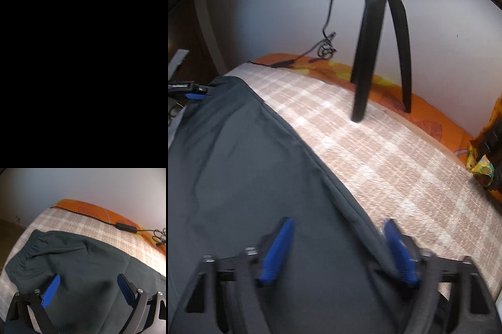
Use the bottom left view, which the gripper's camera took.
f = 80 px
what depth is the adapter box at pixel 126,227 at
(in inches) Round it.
7 inches
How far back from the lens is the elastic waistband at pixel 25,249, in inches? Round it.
5 inches
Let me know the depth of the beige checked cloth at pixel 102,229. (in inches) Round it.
7 inches
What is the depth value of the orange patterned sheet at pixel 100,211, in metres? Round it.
0.23 metres
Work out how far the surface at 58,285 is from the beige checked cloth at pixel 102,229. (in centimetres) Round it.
15 centimetres
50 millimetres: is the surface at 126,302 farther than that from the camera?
yes
